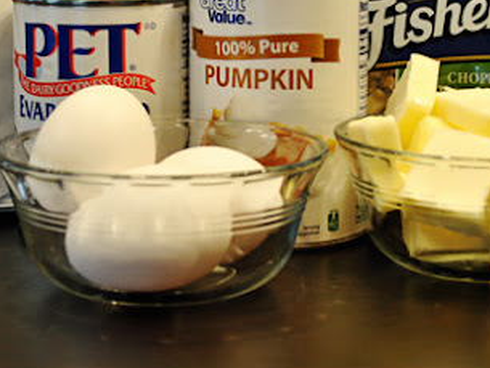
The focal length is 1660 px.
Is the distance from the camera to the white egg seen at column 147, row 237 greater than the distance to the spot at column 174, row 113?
No
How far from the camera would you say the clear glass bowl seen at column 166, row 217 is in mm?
581 millimeters from the camera.
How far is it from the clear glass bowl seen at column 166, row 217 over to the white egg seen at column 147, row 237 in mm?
About 10 millimeters.
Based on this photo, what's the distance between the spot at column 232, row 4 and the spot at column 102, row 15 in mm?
53 millimeters or so.
